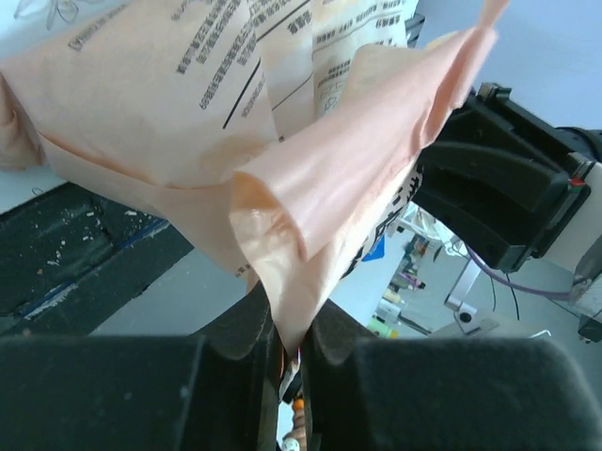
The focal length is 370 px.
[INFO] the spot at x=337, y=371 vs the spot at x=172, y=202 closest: the spot at x=337, y=371
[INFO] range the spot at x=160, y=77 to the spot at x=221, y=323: 8.4 centimetres
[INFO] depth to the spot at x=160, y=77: 12.1 centimetres
